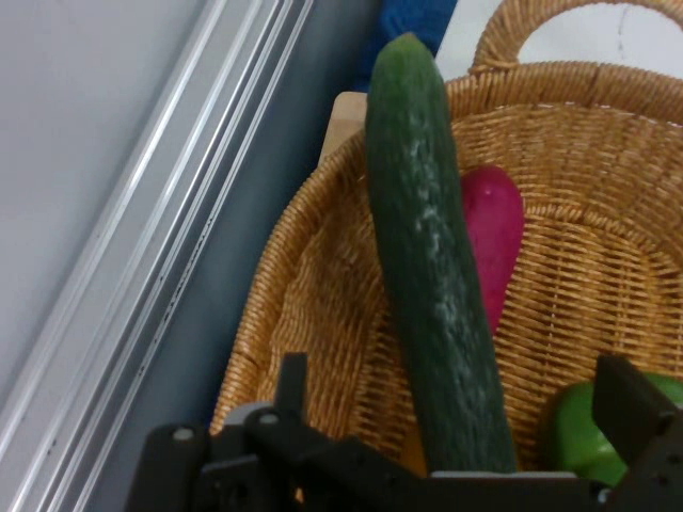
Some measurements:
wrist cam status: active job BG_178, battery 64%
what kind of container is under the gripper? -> It's a brown woven wicker basket with a handle.
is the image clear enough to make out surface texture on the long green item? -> Yes, its bumpy skin and highlights are visible, though the image is a little soft.
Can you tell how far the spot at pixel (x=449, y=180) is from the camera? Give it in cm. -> 26.1 cm.
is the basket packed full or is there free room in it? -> Free room left
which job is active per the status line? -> The active job is BG_178.
